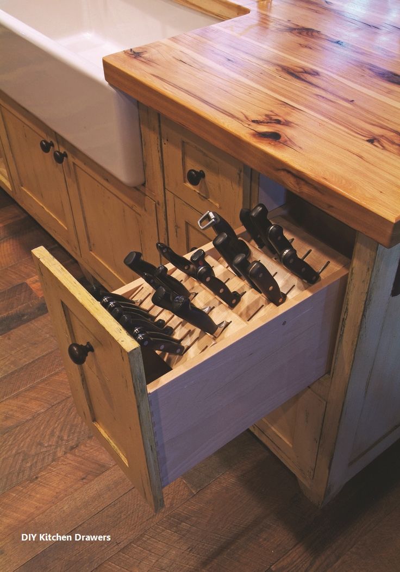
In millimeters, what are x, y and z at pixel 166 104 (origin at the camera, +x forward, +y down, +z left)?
(1005, -312, 58)

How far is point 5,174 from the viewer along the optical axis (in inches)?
83.7

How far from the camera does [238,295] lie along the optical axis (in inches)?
35.5

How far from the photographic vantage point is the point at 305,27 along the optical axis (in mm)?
1178

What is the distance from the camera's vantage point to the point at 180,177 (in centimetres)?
116

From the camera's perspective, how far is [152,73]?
1.06 m

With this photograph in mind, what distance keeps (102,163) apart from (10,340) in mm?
666

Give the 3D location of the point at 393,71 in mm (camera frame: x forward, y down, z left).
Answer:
(1014, -371, -334)

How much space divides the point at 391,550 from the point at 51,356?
98cm

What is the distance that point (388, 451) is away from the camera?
1396 millimetres

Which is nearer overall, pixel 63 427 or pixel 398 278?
pixel 398 278

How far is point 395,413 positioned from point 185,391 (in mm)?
666

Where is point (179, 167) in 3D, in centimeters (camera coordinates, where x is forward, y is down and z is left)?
(114, -23, 4)

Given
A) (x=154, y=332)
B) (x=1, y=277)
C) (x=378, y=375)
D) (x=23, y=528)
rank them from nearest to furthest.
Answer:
(x=154, y=332) → (x=378, y=375) → (x=23, y=528) → (x=1, y=277)

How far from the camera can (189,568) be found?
1.20 meters

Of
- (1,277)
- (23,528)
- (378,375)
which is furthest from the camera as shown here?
(1,277)

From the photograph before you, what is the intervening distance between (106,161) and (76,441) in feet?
2.24

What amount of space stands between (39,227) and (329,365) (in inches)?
55.3

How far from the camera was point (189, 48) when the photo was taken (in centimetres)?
114

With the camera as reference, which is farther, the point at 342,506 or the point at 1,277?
the point at 1,277

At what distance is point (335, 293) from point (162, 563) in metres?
0.70

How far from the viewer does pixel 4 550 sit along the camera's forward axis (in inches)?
48.8

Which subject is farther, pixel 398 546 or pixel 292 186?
pixel 398 546
